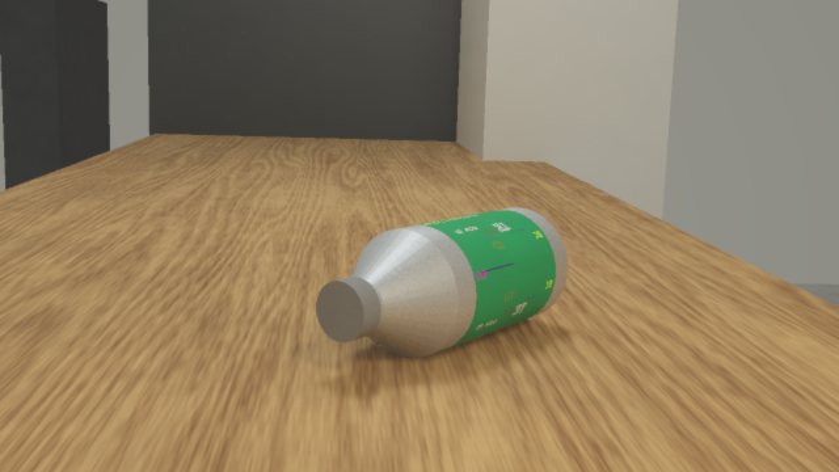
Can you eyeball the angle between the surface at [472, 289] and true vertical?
Approximately 10 degrees
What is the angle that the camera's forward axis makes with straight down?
Approximately 80 degrees
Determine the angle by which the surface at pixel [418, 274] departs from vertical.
Approximately 32 degrees
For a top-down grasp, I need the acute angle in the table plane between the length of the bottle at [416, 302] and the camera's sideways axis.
Approximately 54 degrees
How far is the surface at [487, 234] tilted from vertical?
Approximately 57 degrees
